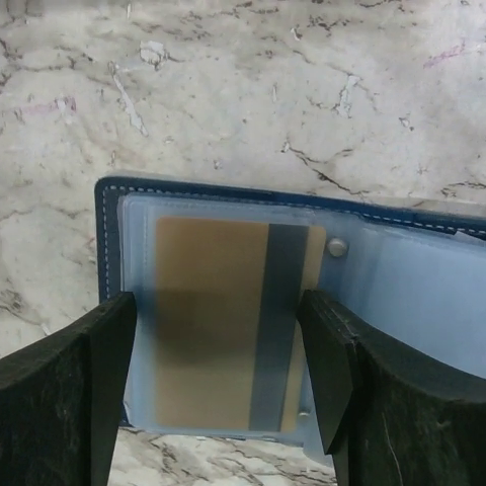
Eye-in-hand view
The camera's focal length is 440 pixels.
Input: Which lateral direction should the end effector move to get clear of the navy card holder at (105, 228)?
Output: right
Input: Find the navy card holder at (105, 228) in the image. Is the gold-tan credit card at (208, 293) to the right or left of it?
Output: right
